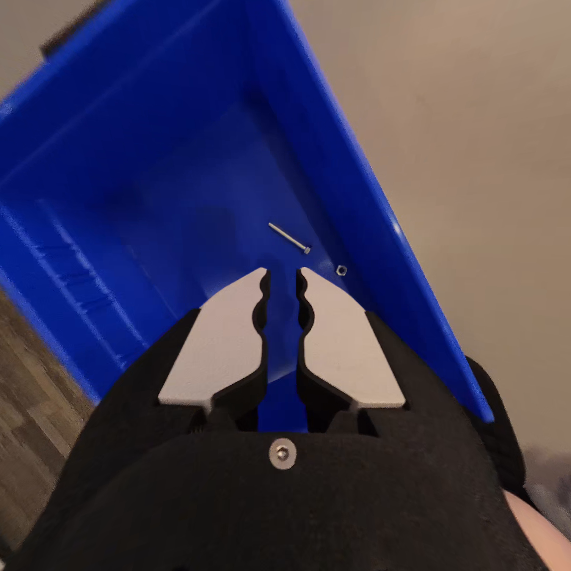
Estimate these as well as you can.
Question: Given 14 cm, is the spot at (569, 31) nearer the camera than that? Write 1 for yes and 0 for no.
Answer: 0

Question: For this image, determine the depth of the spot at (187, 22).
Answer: 12.8 cm.

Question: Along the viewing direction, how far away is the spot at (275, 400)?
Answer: 24.7 cm.

